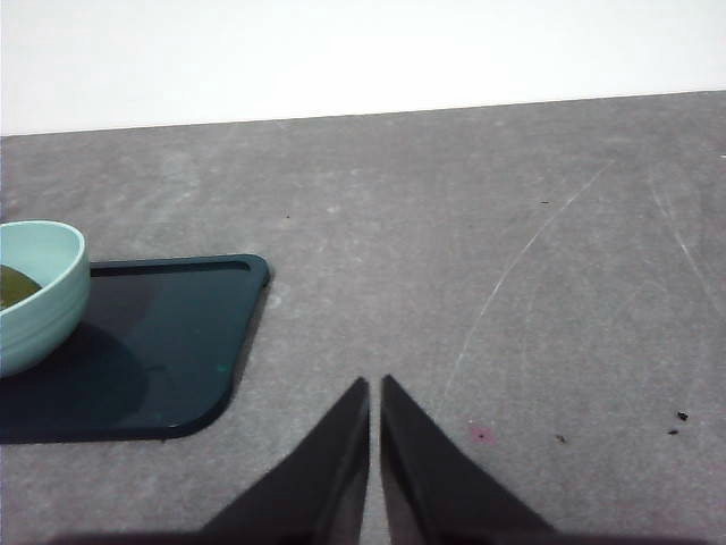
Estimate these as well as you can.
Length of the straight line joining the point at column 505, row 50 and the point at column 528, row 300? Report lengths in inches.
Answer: 16.4
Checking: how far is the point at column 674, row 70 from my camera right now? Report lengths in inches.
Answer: 24.9
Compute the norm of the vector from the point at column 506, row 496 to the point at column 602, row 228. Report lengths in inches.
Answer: 14.3
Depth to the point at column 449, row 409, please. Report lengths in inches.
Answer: 10.2
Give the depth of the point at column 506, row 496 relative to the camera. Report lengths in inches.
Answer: 2.9
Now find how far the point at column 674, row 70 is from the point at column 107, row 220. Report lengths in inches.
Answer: 26.2
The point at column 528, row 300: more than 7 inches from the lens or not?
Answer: Yep.
